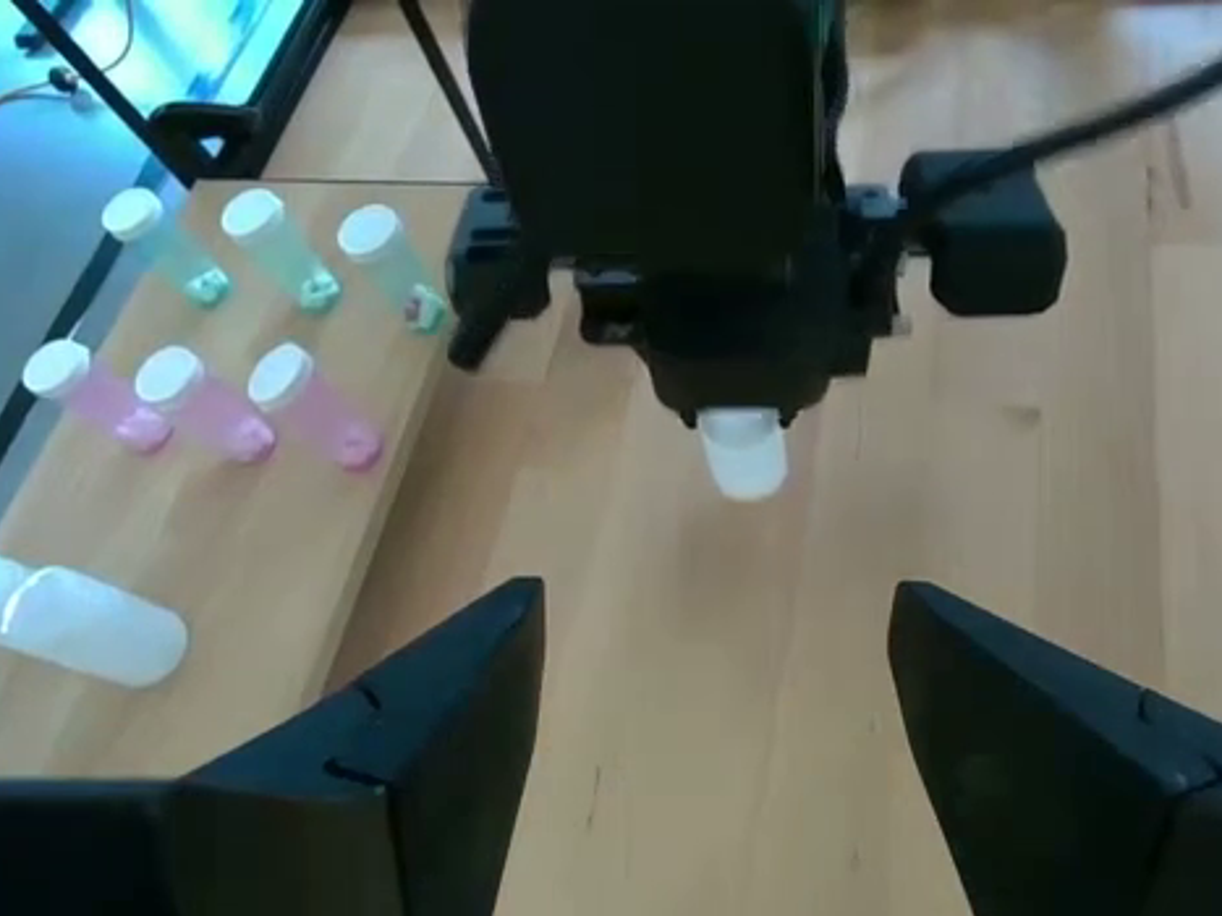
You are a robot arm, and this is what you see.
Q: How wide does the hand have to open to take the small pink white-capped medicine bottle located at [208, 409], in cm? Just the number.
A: 2.7
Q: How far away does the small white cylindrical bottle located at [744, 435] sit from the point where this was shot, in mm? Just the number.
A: 330
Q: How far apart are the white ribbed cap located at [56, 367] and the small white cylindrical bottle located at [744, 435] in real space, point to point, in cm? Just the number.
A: 29.0
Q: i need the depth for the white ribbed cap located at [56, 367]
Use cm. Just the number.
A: 35.5
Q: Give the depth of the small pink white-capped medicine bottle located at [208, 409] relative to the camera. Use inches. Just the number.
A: 14.0
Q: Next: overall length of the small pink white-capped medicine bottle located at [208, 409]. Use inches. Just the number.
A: 2.5
